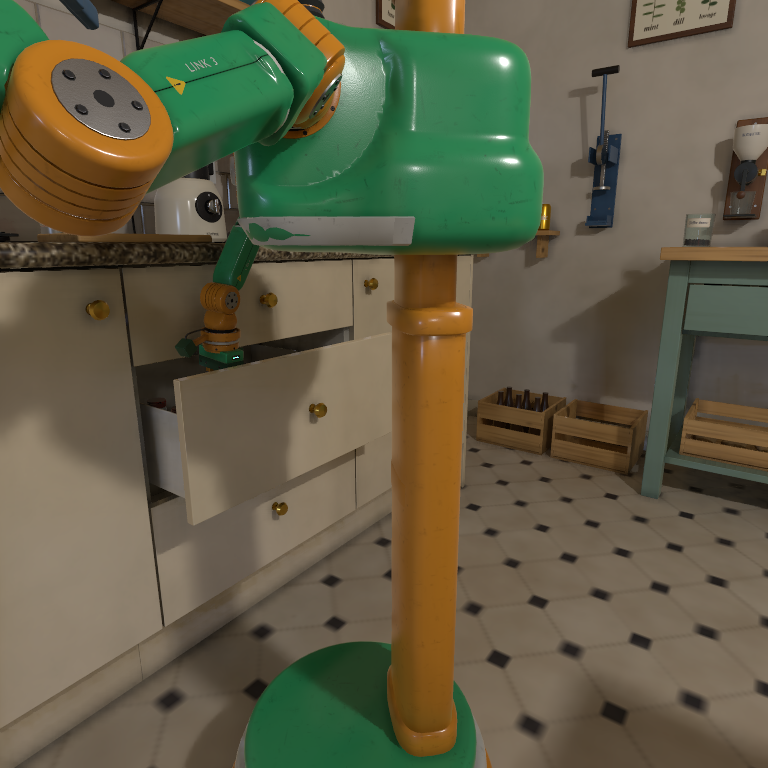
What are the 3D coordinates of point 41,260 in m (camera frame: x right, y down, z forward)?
(-0.485, -0.175, 0.763)

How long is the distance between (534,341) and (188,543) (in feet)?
6.671

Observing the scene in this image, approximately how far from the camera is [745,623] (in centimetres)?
133.4

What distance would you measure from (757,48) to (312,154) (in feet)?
7.428

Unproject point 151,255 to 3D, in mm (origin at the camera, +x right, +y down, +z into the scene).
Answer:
(-385, -213, 893)

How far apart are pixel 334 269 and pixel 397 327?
0.699m

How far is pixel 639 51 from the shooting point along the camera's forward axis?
2.170 metres

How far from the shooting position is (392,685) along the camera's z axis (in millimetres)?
851

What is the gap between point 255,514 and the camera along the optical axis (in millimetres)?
1207

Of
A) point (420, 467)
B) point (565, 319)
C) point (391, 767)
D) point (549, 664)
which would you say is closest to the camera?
point (420, 467)

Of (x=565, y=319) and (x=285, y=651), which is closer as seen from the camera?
(x=285, y=651)

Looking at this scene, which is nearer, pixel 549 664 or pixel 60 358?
pixel 60 358

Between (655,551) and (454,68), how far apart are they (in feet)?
5.233

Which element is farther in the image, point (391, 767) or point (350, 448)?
point (350, 448)

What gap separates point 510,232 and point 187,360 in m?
1.097

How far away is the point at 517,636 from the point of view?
129.0cm

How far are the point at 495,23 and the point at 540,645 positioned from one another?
8.448ft

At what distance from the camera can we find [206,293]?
0.948m

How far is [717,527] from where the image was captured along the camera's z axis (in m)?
1.786

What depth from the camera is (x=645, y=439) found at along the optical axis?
2445mm

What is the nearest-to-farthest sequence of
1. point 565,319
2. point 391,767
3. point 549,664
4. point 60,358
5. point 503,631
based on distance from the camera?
point 391,767 → point 60,358 → point 549,664 → point 503,631 → point 565,319

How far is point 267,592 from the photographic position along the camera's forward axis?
1.436 metres

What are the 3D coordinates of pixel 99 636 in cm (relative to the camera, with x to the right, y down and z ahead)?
(-49.8, 44.2, 94.4)
